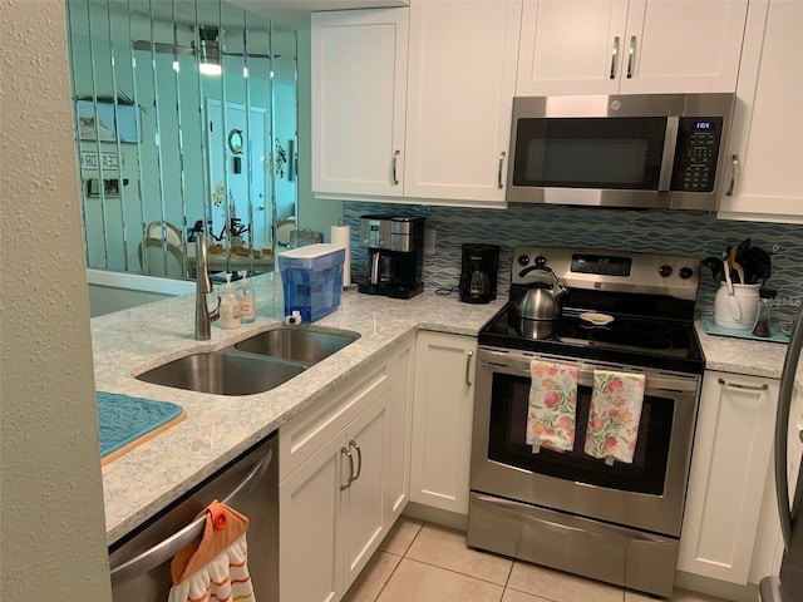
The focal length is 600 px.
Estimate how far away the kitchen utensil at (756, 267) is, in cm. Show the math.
Endpoints: (754, 245), (754, 284)
Actual size: about 14.8 cm
Apparent size = 284 - 245 = 39 px
Distance = focal length * actual size / apparent size = 600 * 14.8 / 39 = 227.7 cm
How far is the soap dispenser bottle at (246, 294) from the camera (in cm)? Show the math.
Endpoints: (243, 271), (249, 323)
Actual size: about 19.7 cm
Apparent size = sqrt((249 - 243)^2 + (323 - 271)^2) = 52 px
Distance = focal length * actual size / apparent size = 600 * 19.7 / 52 = 227.3 cm
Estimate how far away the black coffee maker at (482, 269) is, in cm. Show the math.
Endpoints: (481, 243), (476, 303)
Actual size: about 26.8 cm
Apparent size = sqrt((481 - 476)^2 + (303 - 243)^2) = 60 px
Distance = focal length * actual size / apparent size = 600 * 26.8 / 60 = 268.0 cm
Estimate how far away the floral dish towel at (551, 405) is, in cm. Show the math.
Endpoints: (554, 361), (549, 449)
Actual size: about 31.1 cm
Apparent size = sqrt((554 - 549)^2 + (449 - 361)^2) = 88 px
Distance = focal length * actual size / apparent size = 600 * 31.1 / 88 = 212.0 cm
